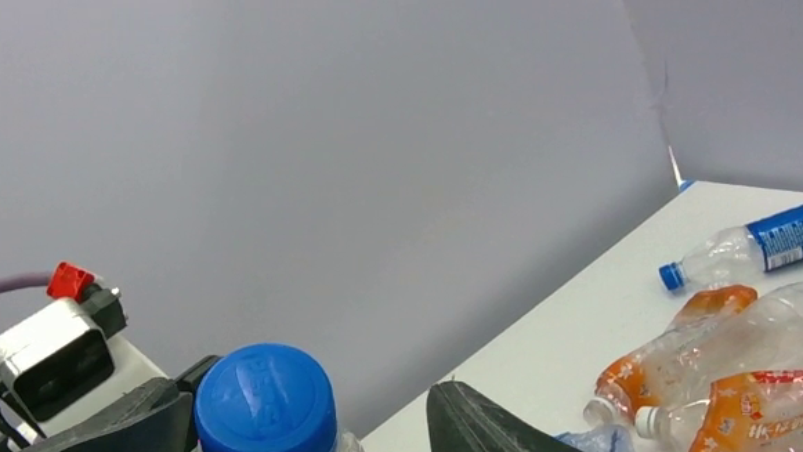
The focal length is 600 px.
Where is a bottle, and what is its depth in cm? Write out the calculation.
Pixel: (755, 248)
Opposite edges: (778, 213), (796, 262)
Size in pixels = √((796 - 778)² + (262 - 213)²) = 52 px
Real size ≈ 5.6 cm
Depth = focal length × real size / size in pixels = 600 × 5.6 / 52 = 64.6 cm
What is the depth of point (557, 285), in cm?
88.6
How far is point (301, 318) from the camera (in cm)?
76.9
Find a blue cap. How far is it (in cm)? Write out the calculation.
Pixel: (267, 425)
Opposite edges: (199, 433), (335, 409)
Size in pixels = √((335 - 199)² + (433 - 409)²) = 138 px
Real size ≈ 2.9 cm
Depth = focal length × real size / size in pixels = 600 × 2.9 / 138 = 12.6 cm
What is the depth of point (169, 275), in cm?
69.8
